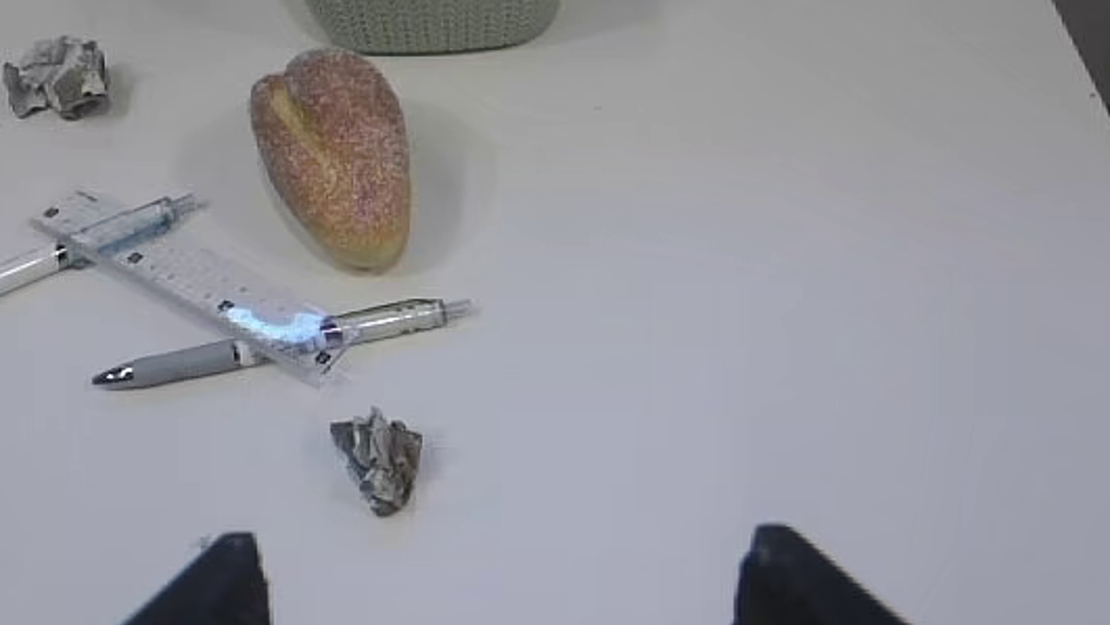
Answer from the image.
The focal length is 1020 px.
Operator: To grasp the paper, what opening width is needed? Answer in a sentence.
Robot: The paper has a width of 28 millimeters.
